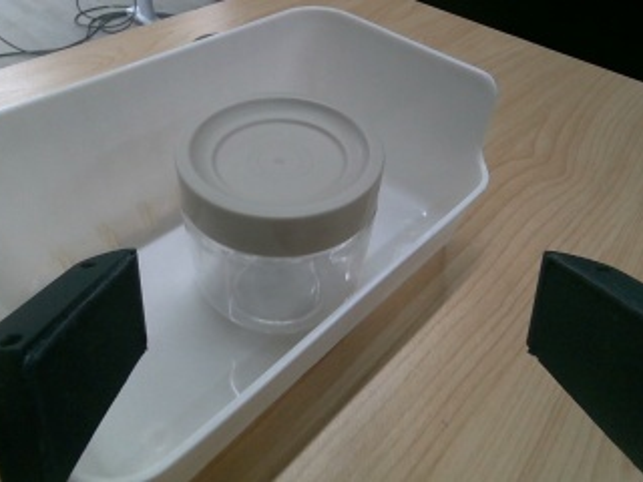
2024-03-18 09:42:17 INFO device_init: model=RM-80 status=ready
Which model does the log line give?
The log line gives the model as RM-80.
What distance separates the white rectangular tray at 57,169 from the camera?
About 19.4 cm.
Range to the spot at pixel 278,376?
About 14.9 cm.
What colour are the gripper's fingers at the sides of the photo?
The gripper's fingers are black.
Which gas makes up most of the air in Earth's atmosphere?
Nitrogen
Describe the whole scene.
A clear jar with a greyish lid sits inside a white tray on a light wooden surface. Two dark gripper fingers come in from the left and right edges, and some cables can be seen in the background at the top left.
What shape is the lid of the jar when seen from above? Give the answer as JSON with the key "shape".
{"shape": "round"}
